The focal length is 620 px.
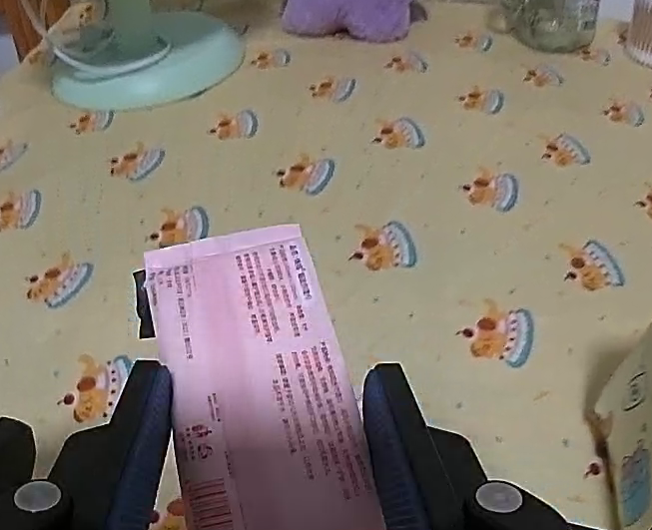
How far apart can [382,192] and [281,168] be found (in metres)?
0.07

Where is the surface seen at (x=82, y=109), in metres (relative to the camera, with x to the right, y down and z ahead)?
(-0.195, -0.125, 0.458)

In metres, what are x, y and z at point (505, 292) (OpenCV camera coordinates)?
(0.093, 0.015, 0.308)

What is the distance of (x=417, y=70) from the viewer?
0.49 meters

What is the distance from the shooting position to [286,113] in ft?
1.44

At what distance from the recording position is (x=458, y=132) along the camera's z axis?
418 mm

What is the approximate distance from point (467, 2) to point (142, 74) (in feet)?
1.19

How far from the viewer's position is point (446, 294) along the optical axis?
30.7 centimetres

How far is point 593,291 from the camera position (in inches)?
12.04

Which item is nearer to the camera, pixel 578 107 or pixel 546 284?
pixel 546 284

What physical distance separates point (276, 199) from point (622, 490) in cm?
25.1

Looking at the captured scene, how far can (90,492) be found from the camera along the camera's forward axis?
0.08 meters

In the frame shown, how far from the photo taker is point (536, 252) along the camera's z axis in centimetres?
32.9

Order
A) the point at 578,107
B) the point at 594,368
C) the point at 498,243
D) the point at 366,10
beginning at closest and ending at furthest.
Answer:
the point at 594,368 → the point at 498,243 → the point at 578,107 → the point at 366,10

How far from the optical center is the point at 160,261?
142 mm

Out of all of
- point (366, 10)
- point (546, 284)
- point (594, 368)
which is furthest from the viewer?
point (366, 10)

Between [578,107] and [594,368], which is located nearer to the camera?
[594,368]

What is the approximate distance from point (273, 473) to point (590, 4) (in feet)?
1.73

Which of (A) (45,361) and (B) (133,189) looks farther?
(B) (133,189)

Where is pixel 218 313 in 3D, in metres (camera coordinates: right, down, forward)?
(-0.023, 0.011, 0.132)

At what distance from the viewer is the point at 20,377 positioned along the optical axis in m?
0.27

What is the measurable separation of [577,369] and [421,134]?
0.685ft

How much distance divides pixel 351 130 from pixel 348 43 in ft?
0.50
